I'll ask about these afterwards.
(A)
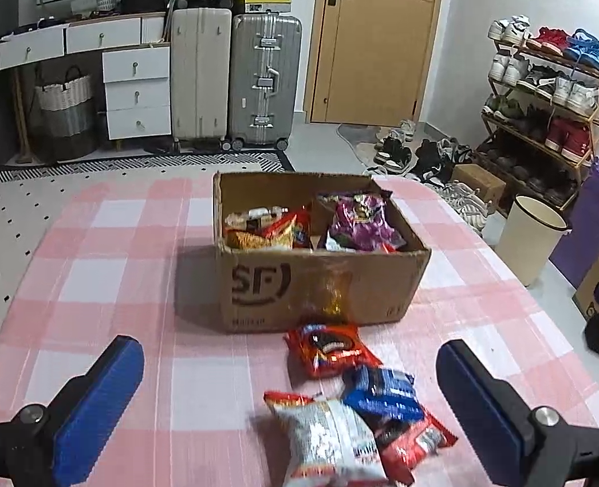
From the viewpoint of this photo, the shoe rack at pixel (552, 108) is 1542 millimeters away.
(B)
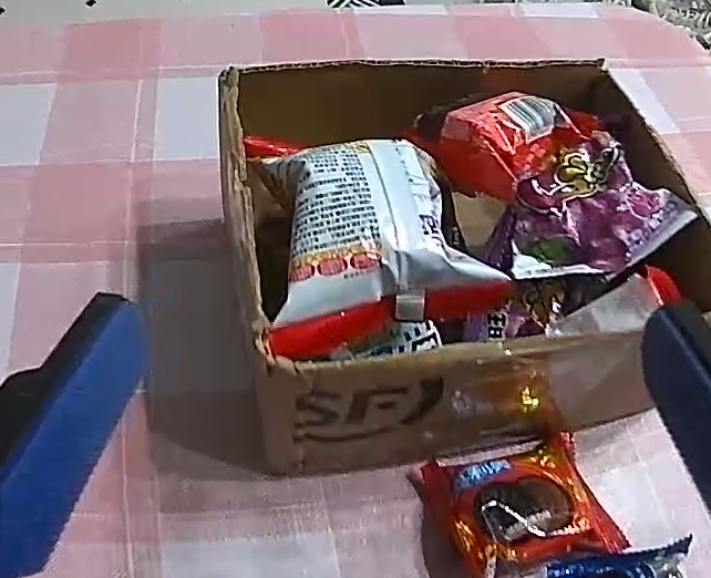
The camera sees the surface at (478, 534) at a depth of 312 millimeters.
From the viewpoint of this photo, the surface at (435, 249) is 263 millimeters away.
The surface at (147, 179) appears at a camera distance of 442 millimeters.
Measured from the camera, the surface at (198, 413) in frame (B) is 354 millimeters away.
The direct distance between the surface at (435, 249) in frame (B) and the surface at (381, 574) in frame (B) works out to 167 millimeters.
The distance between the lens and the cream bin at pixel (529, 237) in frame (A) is 1327 millimeters.
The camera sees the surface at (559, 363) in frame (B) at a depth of 280 millimeters.
